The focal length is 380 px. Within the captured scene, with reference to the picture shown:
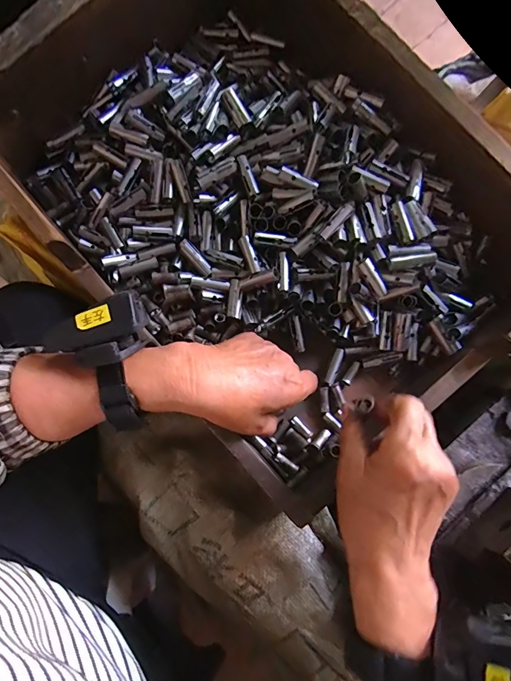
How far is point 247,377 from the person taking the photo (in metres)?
0.287

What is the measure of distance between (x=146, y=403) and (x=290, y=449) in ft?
0.542

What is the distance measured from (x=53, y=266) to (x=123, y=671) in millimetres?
383

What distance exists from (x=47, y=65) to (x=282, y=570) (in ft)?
1.629

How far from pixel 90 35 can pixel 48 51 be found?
42 mm

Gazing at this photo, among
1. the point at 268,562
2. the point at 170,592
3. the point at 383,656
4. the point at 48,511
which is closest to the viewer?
the point at 383,656

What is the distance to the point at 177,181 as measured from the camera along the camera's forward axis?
358 mm

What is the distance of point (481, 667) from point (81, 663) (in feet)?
0.873

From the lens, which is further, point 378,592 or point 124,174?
point 124,174

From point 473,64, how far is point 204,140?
1.789 ft

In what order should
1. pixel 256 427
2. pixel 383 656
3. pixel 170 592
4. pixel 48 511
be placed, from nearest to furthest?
pixel 383 656, pixel 256 427, pixel 48 511, pixel 170 592

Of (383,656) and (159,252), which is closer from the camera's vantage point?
(383,656)

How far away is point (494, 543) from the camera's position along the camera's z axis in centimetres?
27.9

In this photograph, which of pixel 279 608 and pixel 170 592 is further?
pixel 170 592

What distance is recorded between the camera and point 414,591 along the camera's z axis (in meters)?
0.238

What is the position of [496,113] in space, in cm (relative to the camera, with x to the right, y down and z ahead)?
(26.5, -24.8, 47.7)

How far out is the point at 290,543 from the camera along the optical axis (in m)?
0.348

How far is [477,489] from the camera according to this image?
33.0 cm

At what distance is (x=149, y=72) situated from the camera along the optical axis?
0.374 metres

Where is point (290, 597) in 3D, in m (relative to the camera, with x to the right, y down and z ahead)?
(0.030, 0.244, 0.333)

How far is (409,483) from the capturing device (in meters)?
0.238

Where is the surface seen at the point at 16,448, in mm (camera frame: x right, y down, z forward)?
(-182, 84, 260)

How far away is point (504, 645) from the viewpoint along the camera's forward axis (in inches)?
8.04
